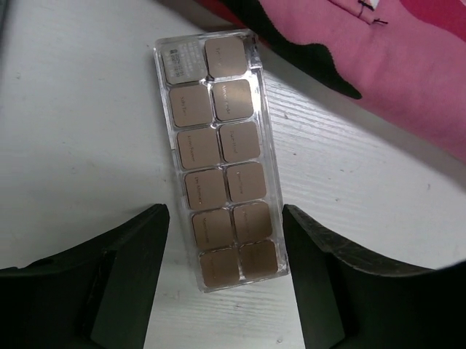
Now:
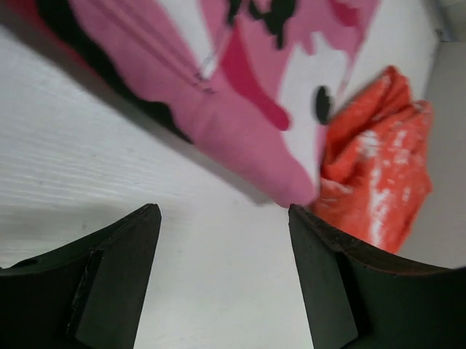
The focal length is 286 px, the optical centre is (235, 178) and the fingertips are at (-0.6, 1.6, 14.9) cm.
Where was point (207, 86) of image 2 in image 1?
[375, 15]
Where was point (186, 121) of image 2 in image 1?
[348, 65]
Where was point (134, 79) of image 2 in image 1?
[282, 19]
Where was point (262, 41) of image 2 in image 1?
out of view
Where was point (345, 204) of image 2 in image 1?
out of view
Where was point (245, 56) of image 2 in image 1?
out of view
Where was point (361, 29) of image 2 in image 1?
out of view
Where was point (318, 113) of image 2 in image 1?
out of view
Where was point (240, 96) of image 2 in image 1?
[427, 24]
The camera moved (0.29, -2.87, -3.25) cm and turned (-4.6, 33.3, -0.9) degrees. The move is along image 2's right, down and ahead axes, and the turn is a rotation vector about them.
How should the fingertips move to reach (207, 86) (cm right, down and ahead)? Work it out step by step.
In image 1: (375, 15)
Lens distortion: small
With the camera's turn undone = (375, 15) rotated by (4.6, -33.3, 0.9) degrees = (203, 2)
Parallax in y = 2 − 86 = -84 px
Pixels from centre = 2 − 178 = -176 px
Depth = (focal length × move down − pixels from centre × move ahead) / parallax = (286 × (-2.87) − (-176) × (-3.25)) / (-84) = (-820.82 − 572) / (-84) = -1392.82 / (-84) = 16.6 cm
Right of the camera = (x − centre x) × depth / focal length = (207 − 235) × 16.6 / 286 = -1.6 cm
Down from the camera = (y − centre y) × depth / focal length = (86 − 178) × 16.6 / 286 = -5.3 cm
From the fingertips = (right, down, depth) − fingertips = (-1.6, -5.3, 16.6) − (-0.6, 1.6, 14.9) = (-1.0, -6.9, 1.7) cm
If I closed now, would that point be between the fingertips? no
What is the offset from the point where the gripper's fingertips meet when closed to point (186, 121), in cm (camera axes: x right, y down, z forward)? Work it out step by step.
In image 1: (348, 65)
Lens distortion: small
With the camera's turn undone = (348, 65) rotated by (4.6, -33.3, 0.9) degrees = (178, 44)
Parallax in y = 44 − 121 = -77 px
Pixels from centre = 44 − 178 = -134 px
Depth = (focal length × move down − pixels from centre × move ahead) / parallax = (286 × (-2.87) − (-134) × (-3.25)) / (-77) = (-820.82 − 435.5) / (-77) = -1256.32 / (-77) = 16.3 cm
Right of the camera = (x − centre x) × depth / focal length = (186 − 235) × 16.3 / 286 = -2.8 cm
Down from the camera = (y − centre y) × depth / focal length = (121 − 178) × 16.3 / 286 = -3.2 cm
From the fingertips = (right, down, depth) − fingertips = (-2.8, -3.2, 16.3) − (-0.6, 1.6, 14.9) = (-2.2, -4.8, 1.4) cm
If I closed now, would that point be between the fingertips? no
